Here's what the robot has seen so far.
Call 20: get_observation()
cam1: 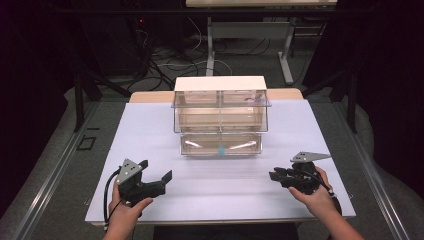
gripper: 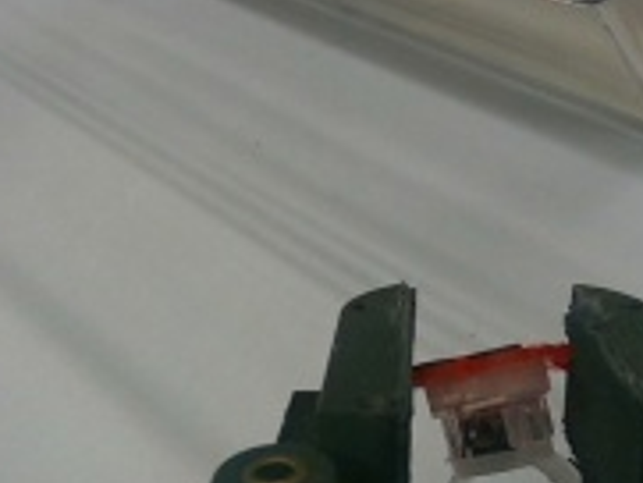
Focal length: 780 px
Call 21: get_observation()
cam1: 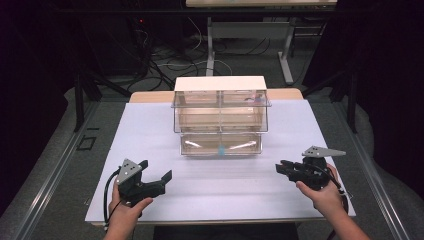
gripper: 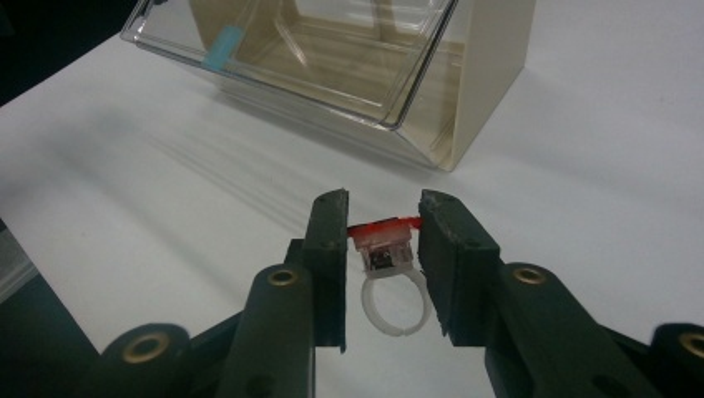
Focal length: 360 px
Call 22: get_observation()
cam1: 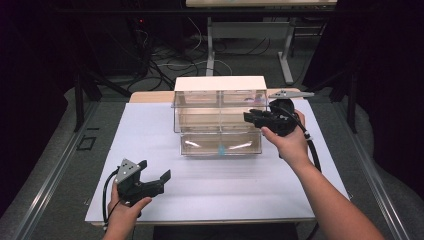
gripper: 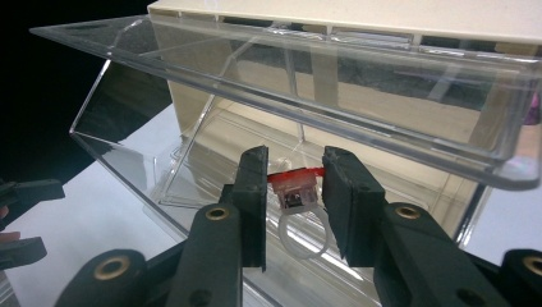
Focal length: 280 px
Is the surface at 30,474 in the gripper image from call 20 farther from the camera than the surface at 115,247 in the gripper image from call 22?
No.

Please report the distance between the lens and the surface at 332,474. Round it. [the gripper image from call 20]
Approx. 3 in.

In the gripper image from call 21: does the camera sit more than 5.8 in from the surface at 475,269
No.

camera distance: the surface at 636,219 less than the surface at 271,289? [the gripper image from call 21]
No.

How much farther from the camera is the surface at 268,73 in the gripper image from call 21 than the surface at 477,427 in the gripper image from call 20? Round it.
5 in.

